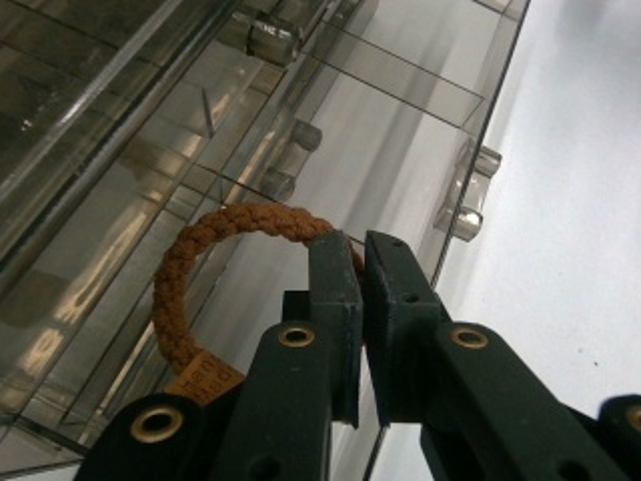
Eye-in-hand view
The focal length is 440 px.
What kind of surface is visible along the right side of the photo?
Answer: It is a plain, smooth white surface.
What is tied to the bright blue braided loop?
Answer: The braided loop is brown, not bright blue, and it has a brown tag on it.
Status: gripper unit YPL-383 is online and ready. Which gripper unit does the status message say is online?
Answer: The gripper unit that is online is YPL-383.
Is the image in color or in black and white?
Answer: Color
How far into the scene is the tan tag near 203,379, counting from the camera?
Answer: 8.2 cm
